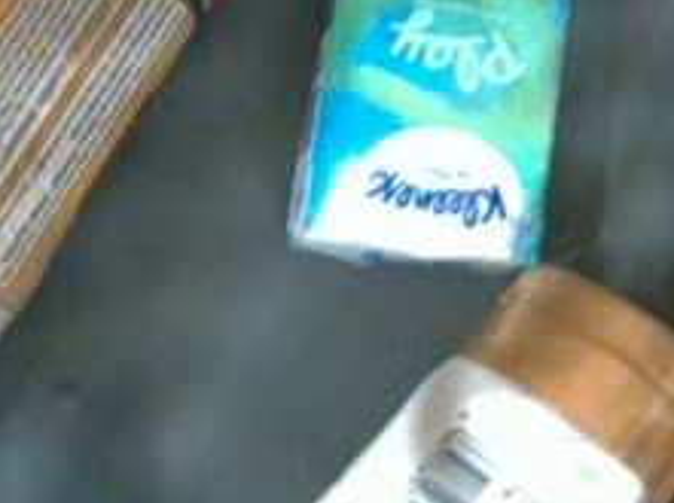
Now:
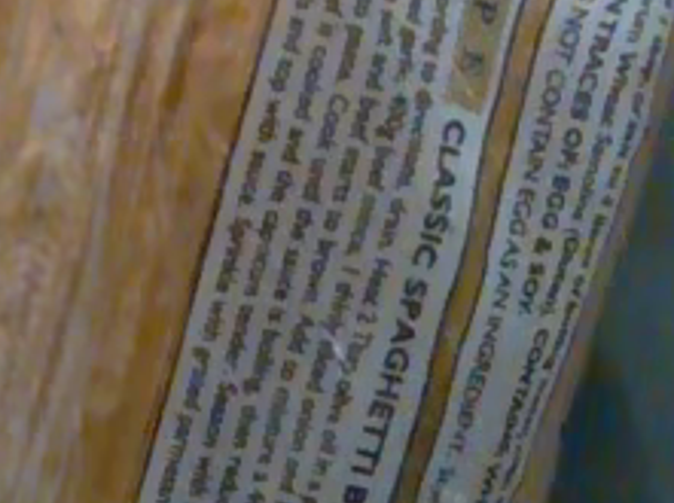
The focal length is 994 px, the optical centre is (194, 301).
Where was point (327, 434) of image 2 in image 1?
[15, 150]
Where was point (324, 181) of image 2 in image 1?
[39, 65]
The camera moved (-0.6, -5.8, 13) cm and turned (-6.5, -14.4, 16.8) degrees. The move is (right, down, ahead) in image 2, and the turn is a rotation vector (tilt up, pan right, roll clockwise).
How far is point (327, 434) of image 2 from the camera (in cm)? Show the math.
Match in image 1: (15, 150)
Lens distortion: small
With the camera's turn undone = (15, 150) rotated by (6.5, 14.4, -16.8) degrees = (210, 60)
Shift in y = 60 - 434 = -374 px
Pixels from centre = 60 - 301 = -241 px
Depth = (focal length · move down - pixels from centre · move ahead) / shift = (994 · (-5.8) - (-241) · 13) / (-374) = (-5765.2 - (-3133)) / (-374) = -2632.2 / (-374) = 7.0 cm
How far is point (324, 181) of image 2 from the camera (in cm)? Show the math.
Match in image 1: (39, 65)
Lens distortion: small
With the camera's turn undone = (39, 65) rotated by (6.5, 14.4, -16.8) degrees = (207, -32)
Shift in y = -32 - 181 = -213 px
Pixels from centre = -32 - 301 = -333 px
Depth = (focal length · move down - pixels from centre · move ahead) / shift = (994 · (-5.8) - (-333) · 13) / (-213) = (-5765.2 - (-4329)) / (-213) = -1436.2 / (-213) = 6.7 cm
